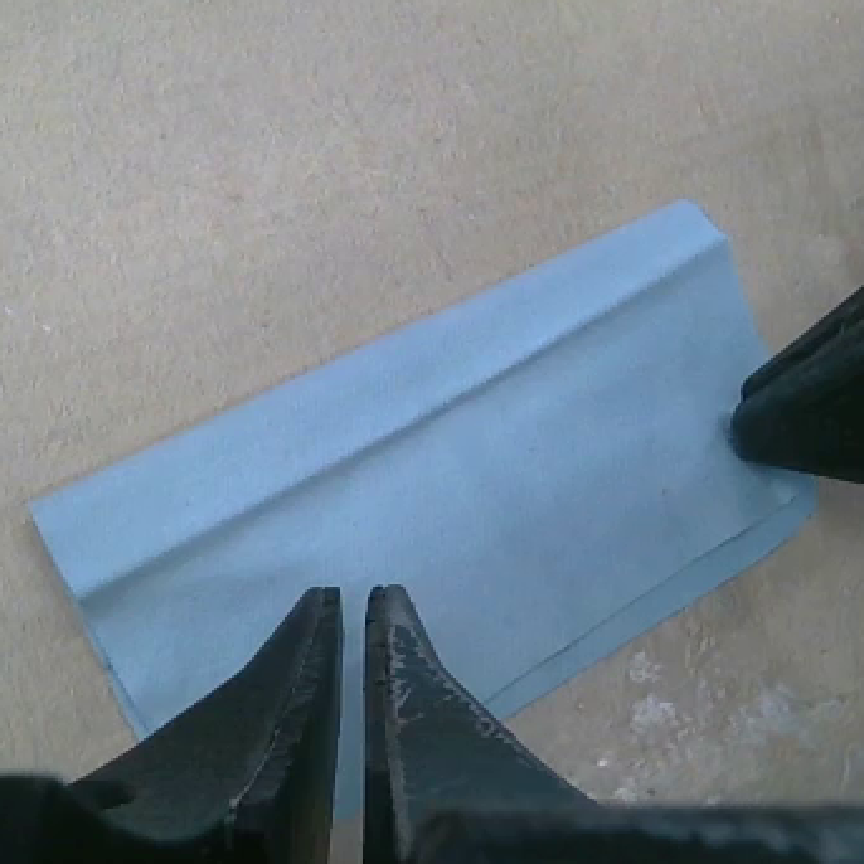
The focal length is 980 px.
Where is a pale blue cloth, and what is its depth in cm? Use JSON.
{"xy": [522, 459], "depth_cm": 18.0}
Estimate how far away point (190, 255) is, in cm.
17.2
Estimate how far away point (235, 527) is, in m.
0.163
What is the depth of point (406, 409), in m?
0.176
